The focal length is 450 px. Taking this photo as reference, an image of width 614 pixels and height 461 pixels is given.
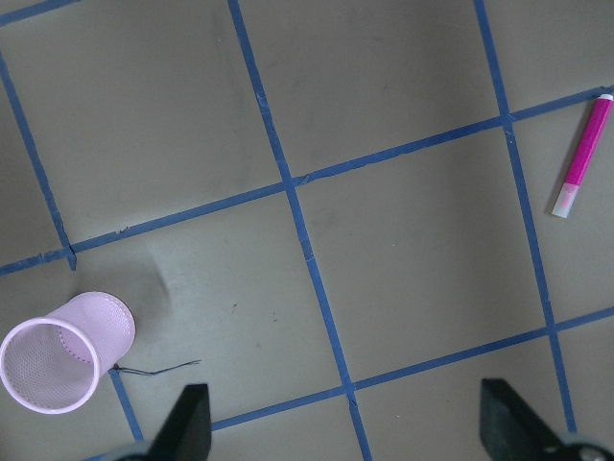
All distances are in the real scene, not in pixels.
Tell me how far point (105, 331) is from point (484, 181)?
1.359ft

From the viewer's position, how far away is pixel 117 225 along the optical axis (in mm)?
474

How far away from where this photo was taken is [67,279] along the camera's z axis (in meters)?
0.481

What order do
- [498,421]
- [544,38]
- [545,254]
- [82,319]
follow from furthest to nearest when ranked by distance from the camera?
[545,254] → [544,38] → [82,319] → [498,421]

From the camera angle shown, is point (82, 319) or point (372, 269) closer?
point (82, 319)

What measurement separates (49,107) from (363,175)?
0.330 m

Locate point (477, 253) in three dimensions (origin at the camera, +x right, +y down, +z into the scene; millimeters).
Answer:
(183, 24, 486)

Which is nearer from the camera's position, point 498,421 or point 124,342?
point 498,421

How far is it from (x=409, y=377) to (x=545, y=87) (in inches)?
13.55

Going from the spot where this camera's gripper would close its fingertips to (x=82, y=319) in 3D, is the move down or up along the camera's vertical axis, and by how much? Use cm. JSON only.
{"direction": "down", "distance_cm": 2.5}

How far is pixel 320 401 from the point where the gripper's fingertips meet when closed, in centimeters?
37.3

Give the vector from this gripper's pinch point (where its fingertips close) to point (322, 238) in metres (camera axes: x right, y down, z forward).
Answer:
(0.003, -0.049, 0.320)

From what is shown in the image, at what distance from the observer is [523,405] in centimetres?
12.5

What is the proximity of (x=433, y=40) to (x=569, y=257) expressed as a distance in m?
0.276

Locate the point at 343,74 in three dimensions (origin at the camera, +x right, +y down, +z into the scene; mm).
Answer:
(36, -160, 457)

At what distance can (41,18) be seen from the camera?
1.455 ft

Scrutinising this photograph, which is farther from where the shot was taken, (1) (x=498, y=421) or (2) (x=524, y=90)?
(2) (x=524, y=90)

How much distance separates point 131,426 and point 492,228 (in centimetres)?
46.0

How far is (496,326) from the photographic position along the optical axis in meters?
0.498

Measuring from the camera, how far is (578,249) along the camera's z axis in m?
0.487

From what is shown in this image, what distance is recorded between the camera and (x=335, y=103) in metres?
0.461

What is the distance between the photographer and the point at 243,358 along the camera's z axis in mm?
498

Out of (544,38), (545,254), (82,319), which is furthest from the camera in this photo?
(545,254)

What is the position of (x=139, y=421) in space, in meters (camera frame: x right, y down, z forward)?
(-0.193, 0.216, 0.506)

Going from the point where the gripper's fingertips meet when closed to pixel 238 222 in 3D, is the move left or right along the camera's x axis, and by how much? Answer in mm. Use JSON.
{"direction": "left", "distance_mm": 87}

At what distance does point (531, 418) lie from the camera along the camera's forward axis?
118mm

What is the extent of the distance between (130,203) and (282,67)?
8.34 inches
